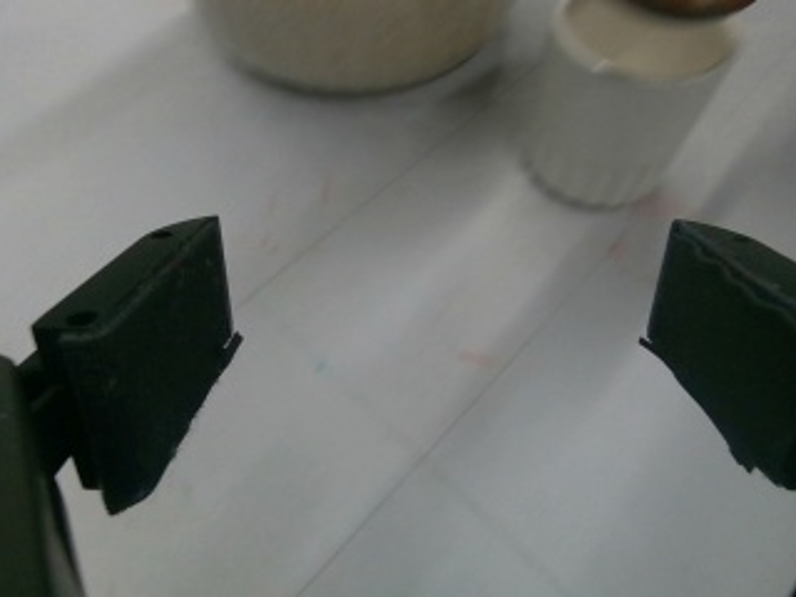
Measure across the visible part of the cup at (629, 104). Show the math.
True size ≈ 5.9 cm
Opposite edges: (541, 72), (693, 127)
Size in pixels = √((693 - 541)² + (127 - 72)²) = 162 px
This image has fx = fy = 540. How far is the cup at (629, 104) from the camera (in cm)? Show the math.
Distance from the camera = focal length · true size / size in pixels = 540 · 5.9 / 162 = 19.7 cm
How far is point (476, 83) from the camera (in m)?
0.27
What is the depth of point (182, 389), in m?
0.08
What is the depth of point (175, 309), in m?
0.08
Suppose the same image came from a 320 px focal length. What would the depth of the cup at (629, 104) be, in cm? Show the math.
Distance from the camera = focal length · true size / size in pixels = 320 · 5.9 / 162 = 11.7 cm
